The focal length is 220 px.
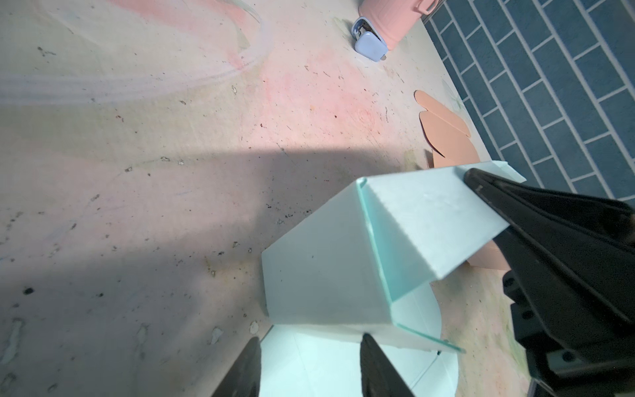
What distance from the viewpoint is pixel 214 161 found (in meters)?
0.17

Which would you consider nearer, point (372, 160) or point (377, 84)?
point (372, 160)

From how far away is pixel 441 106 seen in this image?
0.47 metres

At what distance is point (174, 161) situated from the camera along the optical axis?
0.15 m

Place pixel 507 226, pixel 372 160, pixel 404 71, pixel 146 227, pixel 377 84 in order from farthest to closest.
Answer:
pixel 404 71, pixel 377 84, pixel 372 160, pixel 146 227, pixel 507 226

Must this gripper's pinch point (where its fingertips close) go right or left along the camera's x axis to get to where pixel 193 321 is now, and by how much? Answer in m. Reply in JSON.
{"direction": "left", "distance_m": 0.067}

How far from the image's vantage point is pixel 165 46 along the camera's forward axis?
6.93 inches

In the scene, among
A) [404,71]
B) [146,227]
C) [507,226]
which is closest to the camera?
[507,226]

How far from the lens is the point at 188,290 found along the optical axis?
13.4cm

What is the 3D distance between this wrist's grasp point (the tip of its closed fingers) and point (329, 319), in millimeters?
14

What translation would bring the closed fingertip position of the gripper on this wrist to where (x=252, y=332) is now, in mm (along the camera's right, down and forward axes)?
(-36, 20, 51)

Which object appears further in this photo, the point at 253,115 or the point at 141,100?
the point at 253,115

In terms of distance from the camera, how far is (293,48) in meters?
0.26

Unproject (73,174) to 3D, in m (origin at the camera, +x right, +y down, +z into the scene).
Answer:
(-0.130, -0.022, 0.123)

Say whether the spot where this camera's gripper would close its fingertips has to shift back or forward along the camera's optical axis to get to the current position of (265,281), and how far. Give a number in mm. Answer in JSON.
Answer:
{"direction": "forward", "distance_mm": 62}

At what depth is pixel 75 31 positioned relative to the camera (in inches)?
5.75

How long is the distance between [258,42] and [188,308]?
0.801ft

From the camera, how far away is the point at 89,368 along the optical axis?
10.4 cm

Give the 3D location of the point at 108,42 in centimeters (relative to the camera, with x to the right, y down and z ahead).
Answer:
(-13.8, -11.3, 15.4)

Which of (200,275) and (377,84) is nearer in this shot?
(200,275)

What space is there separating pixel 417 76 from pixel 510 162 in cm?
35.4

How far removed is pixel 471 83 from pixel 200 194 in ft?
2.48

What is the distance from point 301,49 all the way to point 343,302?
28.6 cm

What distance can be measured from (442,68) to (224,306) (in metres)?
0.70

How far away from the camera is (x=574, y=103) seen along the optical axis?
477mm

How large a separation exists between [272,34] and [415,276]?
28.4 centimetres

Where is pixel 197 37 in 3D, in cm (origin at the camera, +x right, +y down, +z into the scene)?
(-9.7, -14.6, 19.5)
